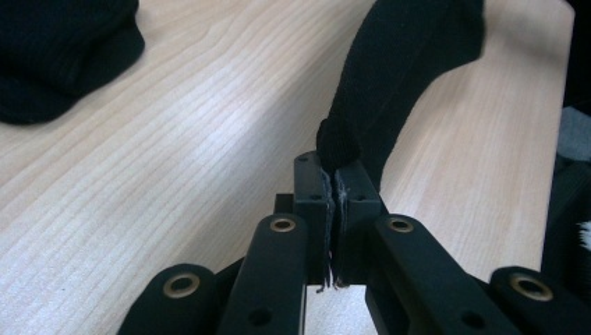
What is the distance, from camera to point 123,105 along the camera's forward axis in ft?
0.54

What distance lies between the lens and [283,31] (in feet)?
0.73

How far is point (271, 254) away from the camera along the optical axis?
6.3 cm

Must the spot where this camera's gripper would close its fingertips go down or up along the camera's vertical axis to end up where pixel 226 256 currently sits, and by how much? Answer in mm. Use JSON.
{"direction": "down", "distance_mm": 34}

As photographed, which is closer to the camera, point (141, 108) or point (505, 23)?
point (141, 108)

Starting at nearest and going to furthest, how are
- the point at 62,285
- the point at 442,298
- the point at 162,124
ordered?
the point at 442,298, the point at 62,285, the point at 162,124

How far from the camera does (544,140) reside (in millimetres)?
233

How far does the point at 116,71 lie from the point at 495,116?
10.44 inches

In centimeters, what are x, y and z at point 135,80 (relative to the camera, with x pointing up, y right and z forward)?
(5.0, -9.1, 17.3)

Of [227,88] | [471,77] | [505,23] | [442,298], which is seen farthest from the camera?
[505,23]

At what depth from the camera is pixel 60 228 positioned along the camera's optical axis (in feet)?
0.42

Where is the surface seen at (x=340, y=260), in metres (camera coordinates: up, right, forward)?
(-0.025, 0.013, 0.081)

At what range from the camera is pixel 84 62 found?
154mm

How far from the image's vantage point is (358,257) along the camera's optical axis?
0.266 ft

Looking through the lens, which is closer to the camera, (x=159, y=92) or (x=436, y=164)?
(x=159, y=92)

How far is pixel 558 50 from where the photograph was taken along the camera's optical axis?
310mm

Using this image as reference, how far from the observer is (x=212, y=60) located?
19.4 centimetres

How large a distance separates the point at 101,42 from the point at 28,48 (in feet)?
0.10

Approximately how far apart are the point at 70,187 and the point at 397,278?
146 mm

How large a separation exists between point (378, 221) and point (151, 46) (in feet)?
0.59

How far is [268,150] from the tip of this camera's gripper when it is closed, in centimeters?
6.5

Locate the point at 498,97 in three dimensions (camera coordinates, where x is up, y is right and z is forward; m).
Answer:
(0.058, 0.168, 0.246)

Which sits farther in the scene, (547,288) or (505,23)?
(505,23)

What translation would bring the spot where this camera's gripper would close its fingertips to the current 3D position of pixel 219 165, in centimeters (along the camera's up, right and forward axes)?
(0.8, -5.0, 4.7)

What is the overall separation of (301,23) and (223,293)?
0.22 meters

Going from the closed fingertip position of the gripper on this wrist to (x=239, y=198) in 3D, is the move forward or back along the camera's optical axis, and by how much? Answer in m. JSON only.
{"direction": "forward", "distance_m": 0.040}

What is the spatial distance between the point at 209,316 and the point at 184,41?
188mm
